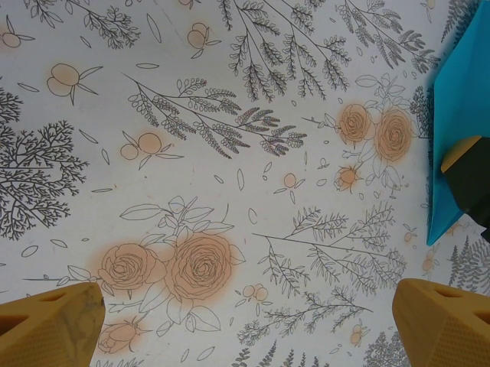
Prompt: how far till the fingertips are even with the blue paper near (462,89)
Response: 187 mm.

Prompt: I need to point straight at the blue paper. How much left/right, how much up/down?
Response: Right: 177 mm, then up: 36 mm.

